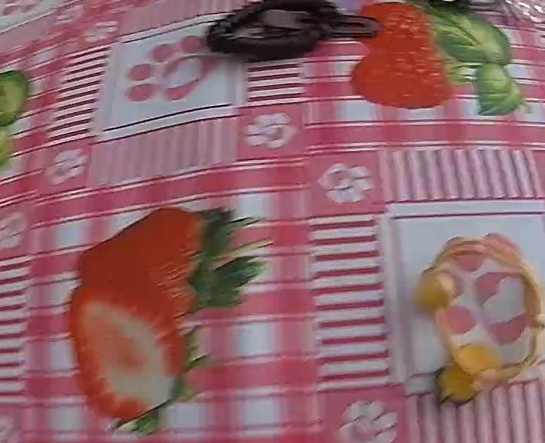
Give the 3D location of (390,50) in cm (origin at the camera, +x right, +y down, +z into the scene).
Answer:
(5.4, -8.5, 21.7)

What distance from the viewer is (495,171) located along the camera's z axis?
18.4 centimetres

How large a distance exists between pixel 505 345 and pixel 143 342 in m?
0.137

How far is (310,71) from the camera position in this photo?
21.6 centimetres

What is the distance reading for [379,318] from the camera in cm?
16.6

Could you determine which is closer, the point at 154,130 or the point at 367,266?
the point at 367,266

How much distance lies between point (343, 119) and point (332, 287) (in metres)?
0.075

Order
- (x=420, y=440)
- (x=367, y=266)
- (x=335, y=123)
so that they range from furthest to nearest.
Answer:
(x=335, y=123) → (x=367, y=266) → (x=420, y=440)

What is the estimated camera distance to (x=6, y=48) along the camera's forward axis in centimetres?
27.0

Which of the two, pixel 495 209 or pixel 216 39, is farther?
pixel 216 39

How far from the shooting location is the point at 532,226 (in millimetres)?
172

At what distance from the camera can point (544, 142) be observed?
0.187 m

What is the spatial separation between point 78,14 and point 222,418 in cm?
25.5

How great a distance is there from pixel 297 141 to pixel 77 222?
0.102 m

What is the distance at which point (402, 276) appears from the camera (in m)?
0.171

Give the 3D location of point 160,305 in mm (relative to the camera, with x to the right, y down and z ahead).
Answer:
(-44, 31, 180)

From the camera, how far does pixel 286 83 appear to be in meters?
0.215

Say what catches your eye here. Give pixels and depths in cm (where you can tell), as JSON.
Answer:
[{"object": "strawberry tablecloth", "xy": [258, 161], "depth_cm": 19.8}, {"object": "yellow cord bracelet", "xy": [490, 311]}]
